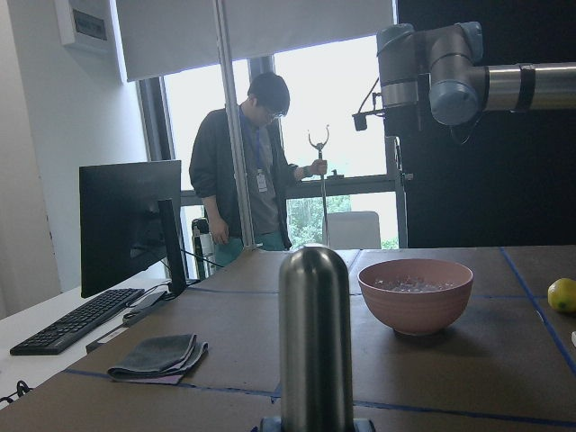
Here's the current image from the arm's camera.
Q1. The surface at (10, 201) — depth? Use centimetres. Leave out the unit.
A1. 225.1

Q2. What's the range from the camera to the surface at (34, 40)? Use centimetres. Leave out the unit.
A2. 214.0

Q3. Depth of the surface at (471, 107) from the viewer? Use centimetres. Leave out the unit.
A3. 68.8

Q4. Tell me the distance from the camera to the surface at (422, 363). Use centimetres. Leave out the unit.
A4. 62.7

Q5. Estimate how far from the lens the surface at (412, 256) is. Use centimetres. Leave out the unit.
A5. 119.1

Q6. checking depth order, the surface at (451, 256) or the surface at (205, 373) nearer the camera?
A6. surface at (205, 373)

